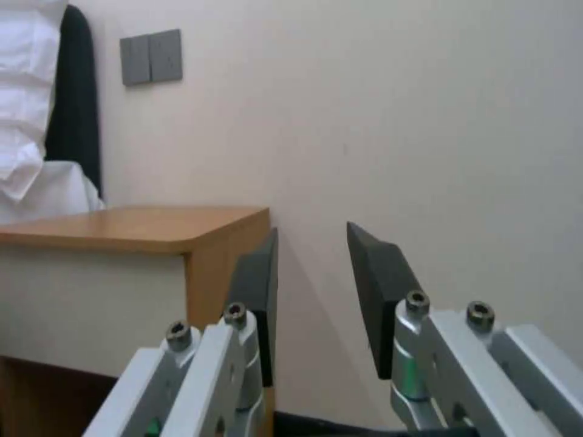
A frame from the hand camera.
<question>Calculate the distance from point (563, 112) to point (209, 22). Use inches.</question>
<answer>29.1</answer>
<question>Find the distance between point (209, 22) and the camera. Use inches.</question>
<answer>27.4</answer>
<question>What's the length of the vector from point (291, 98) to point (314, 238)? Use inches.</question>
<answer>9.6</answer>
